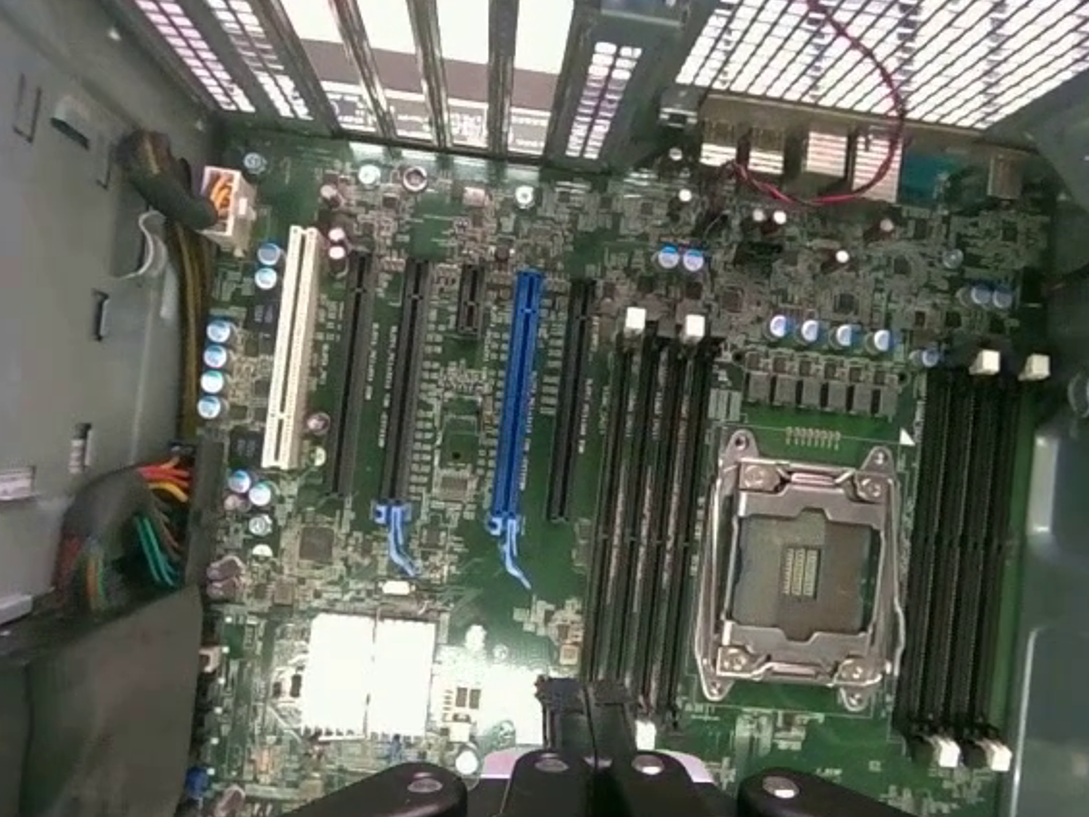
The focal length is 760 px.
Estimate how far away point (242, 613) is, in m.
0.28
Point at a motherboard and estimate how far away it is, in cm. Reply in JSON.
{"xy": [501, 387], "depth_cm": 28.5}
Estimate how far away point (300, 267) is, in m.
0.27
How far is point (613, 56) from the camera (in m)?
0.20
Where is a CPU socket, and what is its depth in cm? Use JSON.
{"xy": [798, 580], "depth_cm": 29.0}
